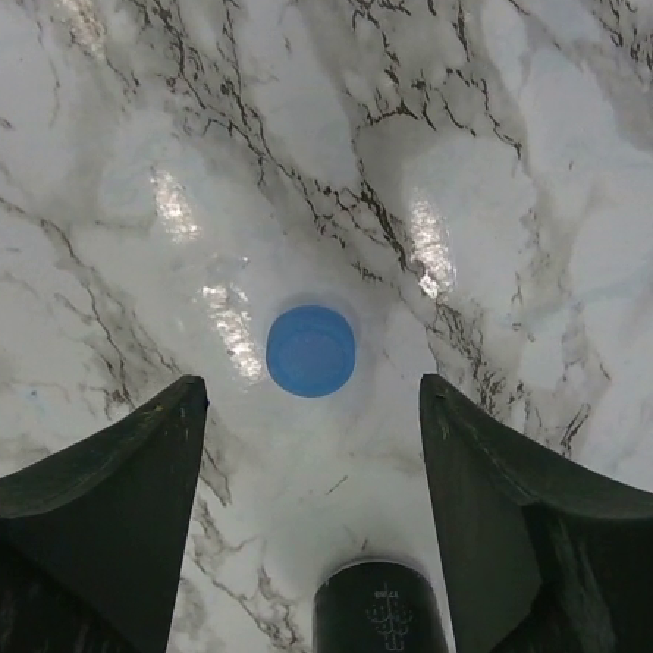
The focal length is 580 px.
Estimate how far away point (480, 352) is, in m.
0.22
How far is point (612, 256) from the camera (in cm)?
20.2
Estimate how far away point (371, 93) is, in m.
0.18
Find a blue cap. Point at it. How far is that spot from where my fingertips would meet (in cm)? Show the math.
Where the fingertips would meet: at (310, 389), depth ≈ 14.9 cm
Blue cap: at (311, 345), depth ≈ 20.7 cm
Forward = object depth - fingertip depth = 20.7 - 14.9 = 5.8 cm
Right of the fingertips ≈ -0.2 cm
Down from the fingertips ≈ -0.8 cm
Straight-line distance = √(forward² + right² + down²) = √(5.8² + (-0.2)² + (-0.8)²) = 5.9 cm
